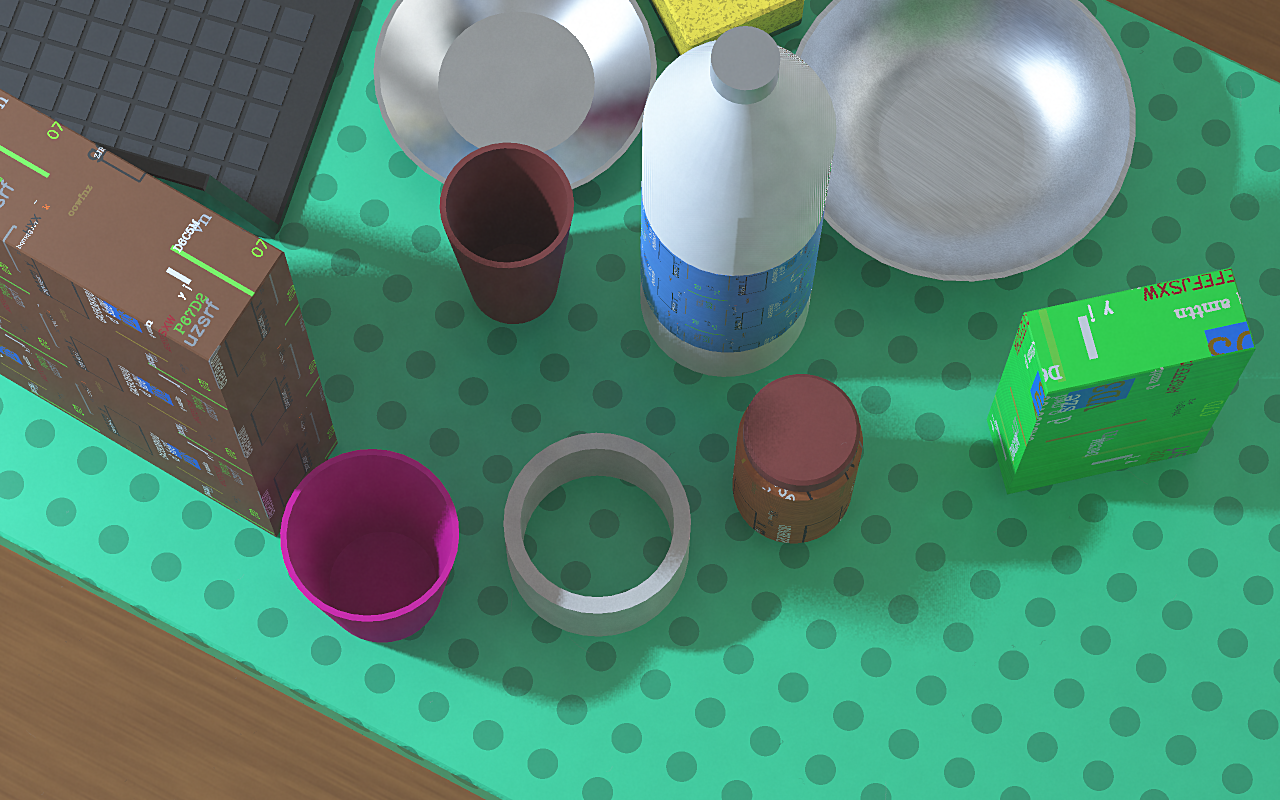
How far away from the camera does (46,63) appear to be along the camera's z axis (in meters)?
1.769

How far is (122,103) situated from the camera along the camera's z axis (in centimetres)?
176.2

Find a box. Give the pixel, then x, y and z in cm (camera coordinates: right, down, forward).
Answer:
(1118, 379), at (22.1, -0.9, 155.6)

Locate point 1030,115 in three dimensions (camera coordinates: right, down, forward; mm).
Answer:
(206, -150, 1772)

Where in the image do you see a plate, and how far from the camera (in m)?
(515, 79), 1.777 m

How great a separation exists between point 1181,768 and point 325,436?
0.458 m

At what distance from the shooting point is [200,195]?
159.4 cm

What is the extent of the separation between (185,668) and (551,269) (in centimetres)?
104.6

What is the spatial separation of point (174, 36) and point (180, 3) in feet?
0.063

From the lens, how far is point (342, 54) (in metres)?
1.781

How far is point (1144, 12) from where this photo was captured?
279.9cm

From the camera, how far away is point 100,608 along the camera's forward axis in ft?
8.667

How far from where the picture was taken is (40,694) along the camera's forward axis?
2.621 m

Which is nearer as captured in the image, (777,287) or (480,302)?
(777,287)

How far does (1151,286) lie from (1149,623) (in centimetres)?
20.9

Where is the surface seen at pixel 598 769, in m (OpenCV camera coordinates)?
(-0.021, 0.184, 1.670)

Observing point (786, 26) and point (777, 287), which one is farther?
point (786, 26)

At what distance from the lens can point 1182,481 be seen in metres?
1.717

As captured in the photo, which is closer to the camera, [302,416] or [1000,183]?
[302,416]
